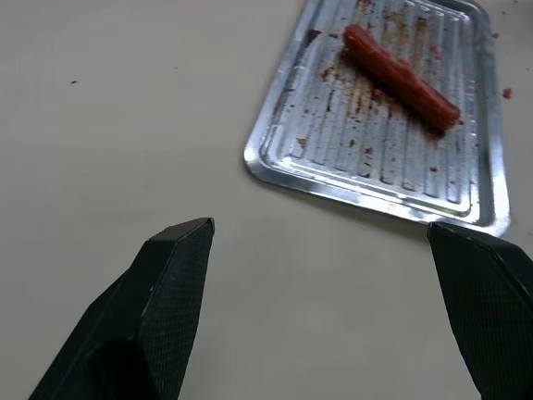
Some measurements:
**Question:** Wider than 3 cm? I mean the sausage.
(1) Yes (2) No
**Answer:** (2)

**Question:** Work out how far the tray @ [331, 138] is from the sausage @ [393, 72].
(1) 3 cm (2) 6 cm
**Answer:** (2)

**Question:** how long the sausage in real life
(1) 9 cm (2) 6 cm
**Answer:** (1)

